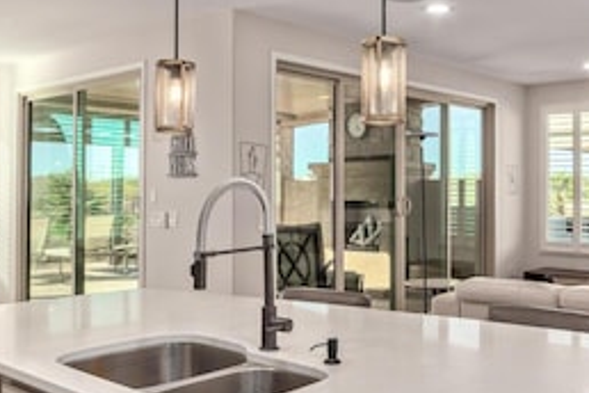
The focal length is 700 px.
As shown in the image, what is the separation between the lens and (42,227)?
276 inches

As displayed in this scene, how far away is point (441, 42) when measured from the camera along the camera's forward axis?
582cm

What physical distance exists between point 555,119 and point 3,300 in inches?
245

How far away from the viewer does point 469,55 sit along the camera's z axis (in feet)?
20.9

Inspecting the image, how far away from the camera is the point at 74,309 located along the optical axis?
2.85 metres

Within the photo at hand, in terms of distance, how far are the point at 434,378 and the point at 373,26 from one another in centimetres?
392

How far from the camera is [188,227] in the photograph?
5.17m

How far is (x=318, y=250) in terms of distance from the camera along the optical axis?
221 inches

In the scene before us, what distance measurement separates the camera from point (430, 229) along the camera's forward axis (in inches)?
266

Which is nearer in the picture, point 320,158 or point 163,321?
point 163,321

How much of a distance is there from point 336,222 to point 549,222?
3.47 meters

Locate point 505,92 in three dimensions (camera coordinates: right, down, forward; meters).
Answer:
(2.41, -1.18, 7.66)

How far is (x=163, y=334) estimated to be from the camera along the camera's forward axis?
234cm

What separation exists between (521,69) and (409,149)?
1619 millimetres

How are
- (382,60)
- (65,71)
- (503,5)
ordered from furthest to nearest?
(65,71) → (503,5) → (382,60)

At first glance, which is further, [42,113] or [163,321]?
[42,113]

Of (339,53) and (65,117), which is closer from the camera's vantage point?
(339,53)

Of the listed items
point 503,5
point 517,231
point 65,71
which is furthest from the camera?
point 517,231

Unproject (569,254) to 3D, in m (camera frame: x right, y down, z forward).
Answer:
(3.14, 0.66, 7.66)

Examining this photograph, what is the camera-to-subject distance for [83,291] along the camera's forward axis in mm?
6478

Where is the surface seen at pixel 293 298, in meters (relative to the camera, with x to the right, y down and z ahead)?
(0.01, 0.50, 3.51)

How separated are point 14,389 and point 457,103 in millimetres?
5764

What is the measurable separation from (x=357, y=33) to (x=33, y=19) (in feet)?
7.98
